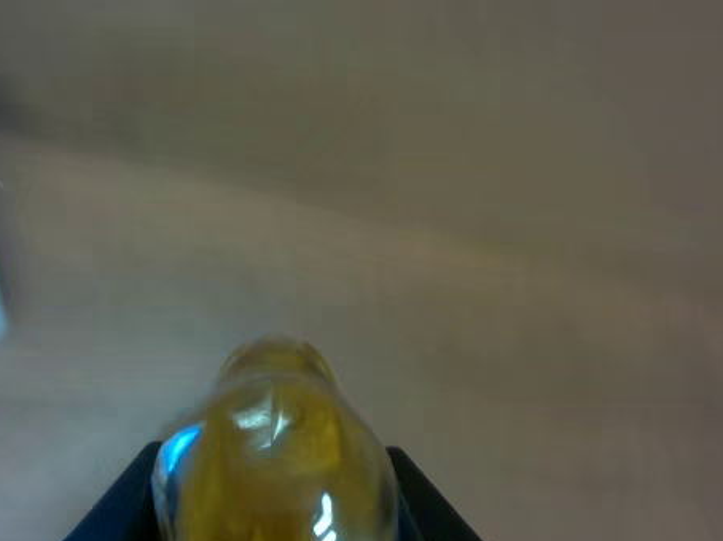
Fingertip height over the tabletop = 7 inches
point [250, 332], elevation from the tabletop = 0 inches
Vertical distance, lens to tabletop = 11 inches
